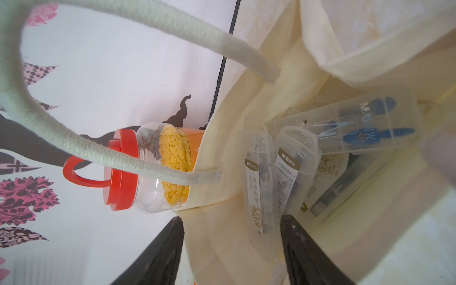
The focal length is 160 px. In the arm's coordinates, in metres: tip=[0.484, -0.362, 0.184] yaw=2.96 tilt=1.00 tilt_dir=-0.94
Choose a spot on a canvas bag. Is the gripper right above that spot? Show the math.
Canvas bag: at (225, 260)
Spot straight below the gripper: (297, 202)
Offset right in the picture ≈ -0.056 m
Offset up in the picture ≈ -0.054 m
Picture right, in the arm's axes = (cos(yaw), sin(yaw)) = (cos(2.96), sin(2.96)) = (-0.984, 0.181)
Picture up, in the arm's axes = (-sin(yaw), cos(yaw)) = (-0.181, -0.984)
Move = offset right × picture right + offset up × picture up = -0.056 × (-0.984, 0.181) + (-0.054) × (-0.181, -0.984) = (0.065, 0.043) m
New position = tip + move = (0.484, -0.362) + (0.065, 0.043) = (0.549, -0.319) m
Distance to move = √(0.065² + 0.043²) = 0.078 m
Lined up (within 0.02 m)? 0.078 ≥ 0.02, so no
